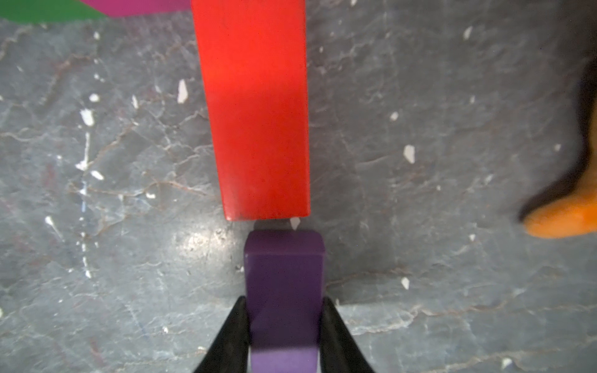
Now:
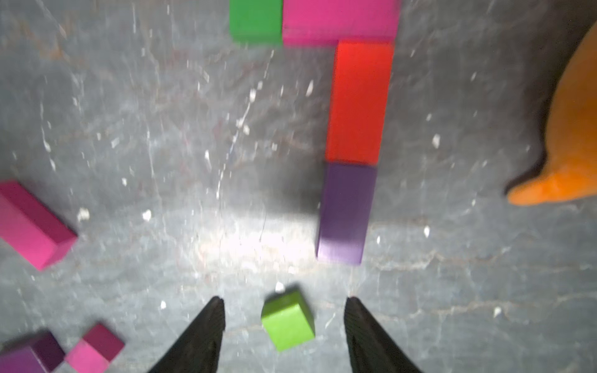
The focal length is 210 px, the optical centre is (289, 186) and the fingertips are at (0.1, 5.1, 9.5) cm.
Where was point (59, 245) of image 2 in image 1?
out of view
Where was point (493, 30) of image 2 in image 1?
out of view
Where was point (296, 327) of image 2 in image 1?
out of view
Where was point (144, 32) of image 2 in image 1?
out of view
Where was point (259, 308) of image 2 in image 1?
out of view
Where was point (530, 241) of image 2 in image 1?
[554, 276]
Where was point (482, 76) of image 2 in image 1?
[483, 31]
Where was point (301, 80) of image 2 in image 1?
[162, 76]
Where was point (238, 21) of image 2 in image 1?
out of view
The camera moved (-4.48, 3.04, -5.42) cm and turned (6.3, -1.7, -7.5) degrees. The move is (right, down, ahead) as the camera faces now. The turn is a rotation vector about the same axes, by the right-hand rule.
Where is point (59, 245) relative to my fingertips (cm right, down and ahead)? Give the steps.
Match in image 1: out of view, so can't triangulate
Depth ≈ 15.4 cm
Right of the camera ≈ -16.9 cm
Down from the camera ≈ 4.0 cm
From the fingertips = (right, down, depth) − fingertips = (-16.9, 4.0, 15.4) − (0.1, 5.1, 9.5) = (-17.0, -1.1, 5.9) cm
Between the fingers? no
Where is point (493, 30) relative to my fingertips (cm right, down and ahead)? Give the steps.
Match in image 1: out of view, so can't triangulate
Depth ≈ 12.0 cm
Right of the camera ≈ 11.8 cm
Down from the camera ≈ -8.3 cm
From the fingertips = (right, down, depth) − fingertips = (11.8, -8.3, 12.0) − (0.1, 5.1, 9.5) = (11.7, -13.4, 2.5) cm
Between the fingers? no
